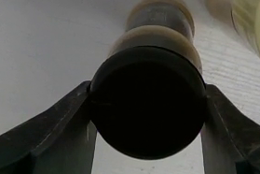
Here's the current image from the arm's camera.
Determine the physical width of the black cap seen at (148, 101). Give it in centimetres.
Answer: 3.9
